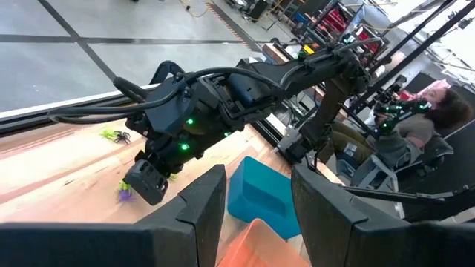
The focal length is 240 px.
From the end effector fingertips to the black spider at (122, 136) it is 42.9 cm.
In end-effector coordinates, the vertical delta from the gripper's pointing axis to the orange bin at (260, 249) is 30.2 cm down.
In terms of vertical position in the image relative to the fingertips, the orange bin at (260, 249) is further down.
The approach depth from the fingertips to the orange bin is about 25.6 cm.
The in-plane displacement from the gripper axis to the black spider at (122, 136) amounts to 23.8 cm left and 10.7 cm down.
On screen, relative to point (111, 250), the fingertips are higher.
